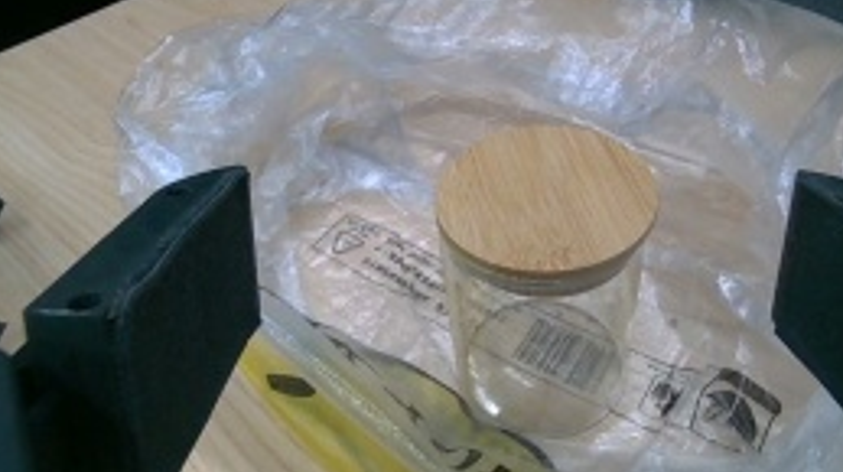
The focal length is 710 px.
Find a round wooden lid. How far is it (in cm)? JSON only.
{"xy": [548, 190], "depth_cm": 21.5}
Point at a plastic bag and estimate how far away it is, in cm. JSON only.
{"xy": [434, 50], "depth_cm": 33.0}
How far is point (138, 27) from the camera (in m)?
0.536
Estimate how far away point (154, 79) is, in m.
0.305
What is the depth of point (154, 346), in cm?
7.0
